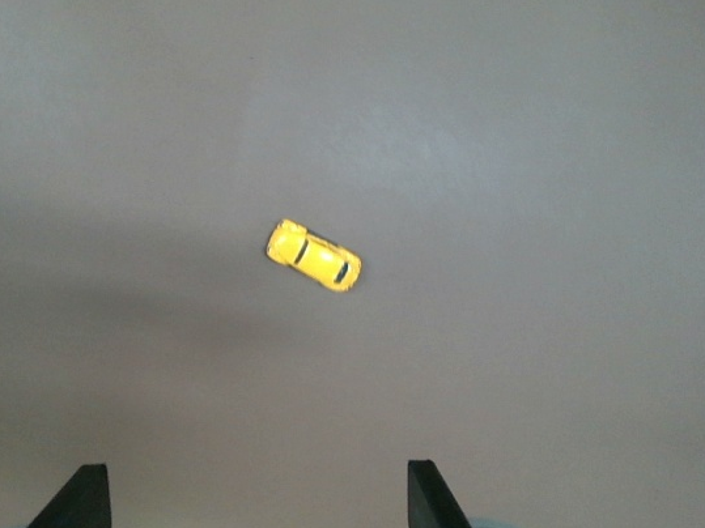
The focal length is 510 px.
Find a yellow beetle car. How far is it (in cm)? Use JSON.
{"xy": [294, 246], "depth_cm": 54.1}
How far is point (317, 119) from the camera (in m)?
0.555
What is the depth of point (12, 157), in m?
0.578
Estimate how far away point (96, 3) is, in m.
0.543
